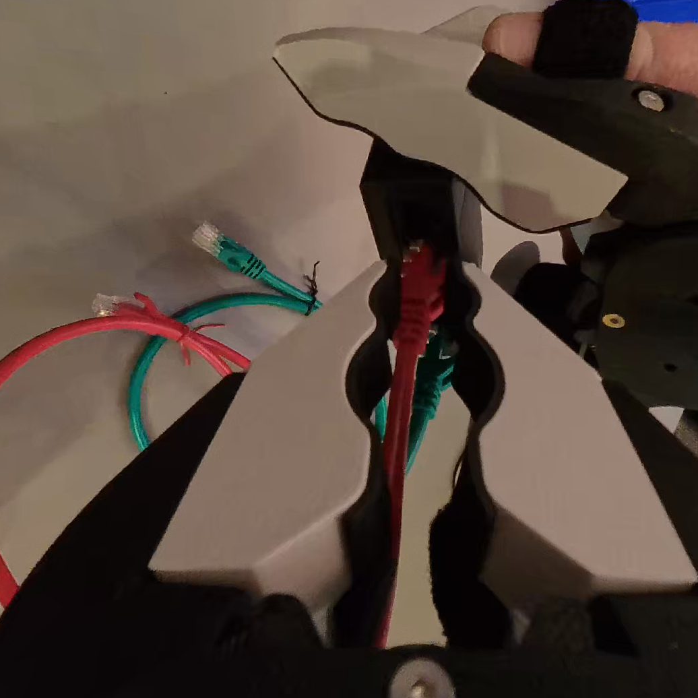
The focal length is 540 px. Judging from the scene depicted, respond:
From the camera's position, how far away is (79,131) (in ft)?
0.865

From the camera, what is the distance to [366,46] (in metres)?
0.121

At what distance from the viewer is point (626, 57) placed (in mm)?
113

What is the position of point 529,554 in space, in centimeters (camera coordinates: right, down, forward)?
(2.3, 2.5, 6.6)

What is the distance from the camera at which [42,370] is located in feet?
0.912

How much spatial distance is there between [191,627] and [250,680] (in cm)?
1.2

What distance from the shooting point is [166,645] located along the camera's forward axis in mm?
62

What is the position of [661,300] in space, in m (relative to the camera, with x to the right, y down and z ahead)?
(0.079, -0.013, 0.125)

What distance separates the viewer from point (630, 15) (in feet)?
0.375

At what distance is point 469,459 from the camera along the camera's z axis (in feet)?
0.254

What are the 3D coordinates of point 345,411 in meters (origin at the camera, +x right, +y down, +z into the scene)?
(0.001, 0.009, 0.088)

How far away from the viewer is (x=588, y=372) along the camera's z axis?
91 millimetres

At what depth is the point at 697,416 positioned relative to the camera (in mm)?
455
